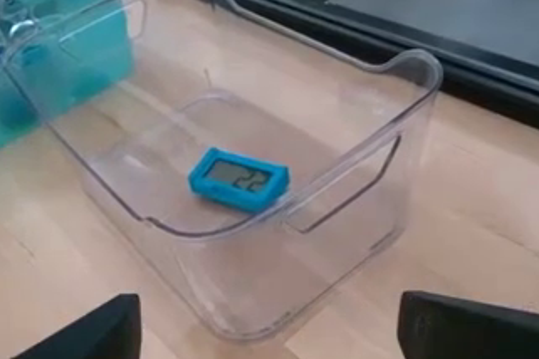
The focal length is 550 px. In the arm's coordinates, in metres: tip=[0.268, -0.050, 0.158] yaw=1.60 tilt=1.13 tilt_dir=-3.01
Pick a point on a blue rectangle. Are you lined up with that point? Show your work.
Blue rectangle: at (240, 178)
Spot straight below the gripper: below the image
Offset right in the image: about -0.034 m
Offset up in the image: about 0.226 m
Image right, in the arm's axes = (cos(yaw), sin(yaw)) = (cos(1.60), sin(1.60)) = (-0.029, 1.000)
Image up, in the arm's axes = (-sin(yaw), cos(yaw)) = (-1.000, -0.029)
Move = offset right * image right + offset up * image up = -0.034 * (-0.029, 1.000) + 0.226 * (-1.000, -0.029) = (-0.225, -0.041) m
Goal = tip + move = (0.268, -0.050) + (-0.225, -0.041) = (0.043, -0.091) m
Length of the move = sqrt((-0.225)^2 + (-0.041)^2) = 0.229 m
Lined up (within 0.02 m)? 0.229 >= 0.02, so no
